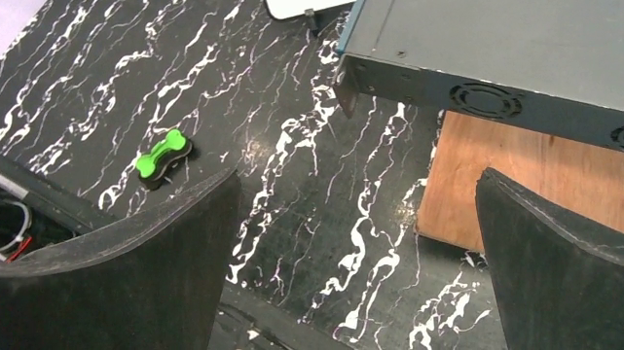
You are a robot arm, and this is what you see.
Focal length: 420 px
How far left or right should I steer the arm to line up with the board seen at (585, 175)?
Right by 25.7 cm.
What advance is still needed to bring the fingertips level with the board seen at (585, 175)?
16.8 cm.
